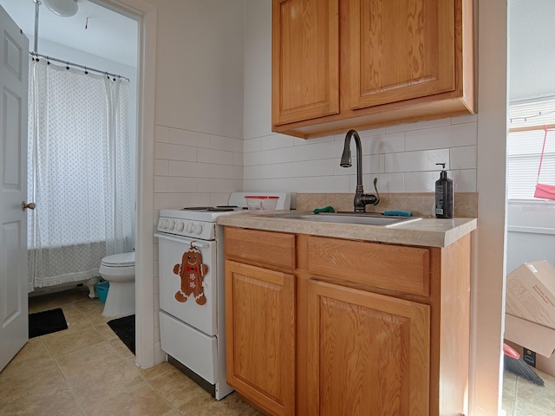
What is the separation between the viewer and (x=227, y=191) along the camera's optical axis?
2.26 meters

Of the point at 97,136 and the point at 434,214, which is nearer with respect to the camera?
the point at 434,214

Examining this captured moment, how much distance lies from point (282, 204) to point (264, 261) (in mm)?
708

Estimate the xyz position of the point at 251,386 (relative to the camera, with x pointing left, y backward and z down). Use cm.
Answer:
(11, -138, 79)

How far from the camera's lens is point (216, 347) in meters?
1.51

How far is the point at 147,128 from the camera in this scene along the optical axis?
5.94 ft

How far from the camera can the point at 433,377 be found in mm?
893

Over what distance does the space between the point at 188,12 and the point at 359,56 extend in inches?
49.7

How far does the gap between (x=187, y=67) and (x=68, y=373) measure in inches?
76.7

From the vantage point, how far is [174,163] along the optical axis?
1.94 m

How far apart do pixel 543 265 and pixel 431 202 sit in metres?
1.21

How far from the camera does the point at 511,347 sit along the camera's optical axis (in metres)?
1.90

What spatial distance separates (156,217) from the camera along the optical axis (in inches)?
72.9

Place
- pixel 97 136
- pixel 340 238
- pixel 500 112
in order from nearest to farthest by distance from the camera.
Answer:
pixel 340 238, pixel 500 112, pixel 97 136

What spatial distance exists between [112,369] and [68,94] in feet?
8.29

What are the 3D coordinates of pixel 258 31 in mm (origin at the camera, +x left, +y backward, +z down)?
(136, -2270, -1288)

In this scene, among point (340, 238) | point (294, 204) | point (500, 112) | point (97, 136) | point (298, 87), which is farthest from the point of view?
point (97, 136)

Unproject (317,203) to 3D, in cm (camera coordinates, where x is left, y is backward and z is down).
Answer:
(-24, -188, -3)

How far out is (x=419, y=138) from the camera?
1.51m

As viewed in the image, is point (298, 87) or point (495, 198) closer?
point (495, 198)

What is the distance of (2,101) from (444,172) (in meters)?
2.36

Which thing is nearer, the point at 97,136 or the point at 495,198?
the point at 495,198

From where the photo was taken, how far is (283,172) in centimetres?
210
